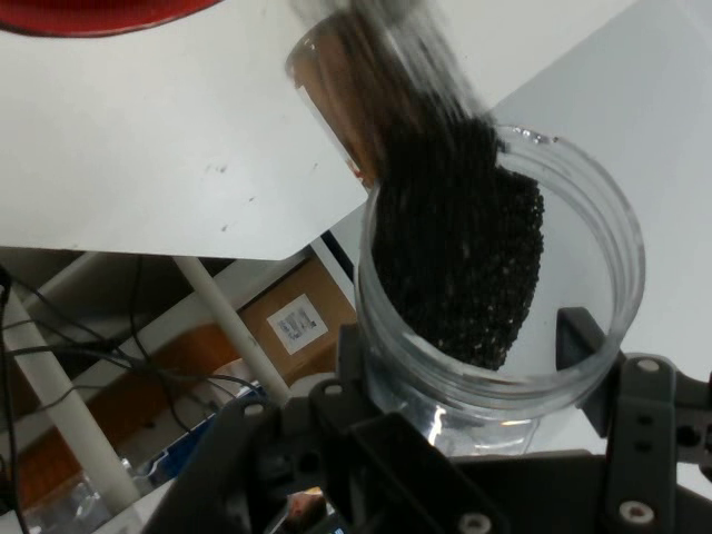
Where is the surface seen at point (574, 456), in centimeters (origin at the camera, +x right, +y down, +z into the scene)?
(3.7, 3.3, 11.7)

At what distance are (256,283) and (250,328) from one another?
0.573 ft

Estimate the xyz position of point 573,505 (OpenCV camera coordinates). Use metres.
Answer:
(0.033, 0.037, 0.104)

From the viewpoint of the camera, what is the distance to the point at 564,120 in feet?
3.045

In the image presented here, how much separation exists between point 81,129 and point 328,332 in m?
1.113

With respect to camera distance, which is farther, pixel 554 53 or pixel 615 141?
pixel 615 141

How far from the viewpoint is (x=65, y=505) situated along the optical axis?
1.350m

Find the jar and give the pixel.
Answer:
(501, 279)

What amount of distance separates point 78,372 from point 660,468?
4.768ft

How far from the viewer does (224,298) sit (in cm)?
127.1

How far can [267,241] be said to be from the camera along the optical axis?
760mm

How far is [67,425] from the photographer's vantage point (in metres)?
0.808

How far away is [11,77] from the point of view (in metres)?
0.282

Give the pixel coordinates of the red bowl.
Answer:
(101, 12)

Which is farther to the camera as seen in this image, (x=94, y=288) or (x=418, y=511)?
(x=94, y=288)

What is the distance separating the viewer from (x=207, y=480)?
11.4 cm

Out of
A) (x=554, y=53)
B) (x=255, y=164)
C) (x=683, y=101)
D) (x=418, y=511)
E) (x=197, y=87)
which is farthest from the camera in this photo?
(x=683, y=101)

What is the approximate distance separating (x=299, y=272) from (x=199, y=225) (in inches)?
34.31

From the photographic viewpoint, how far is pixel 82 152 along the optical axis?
1.196 feet
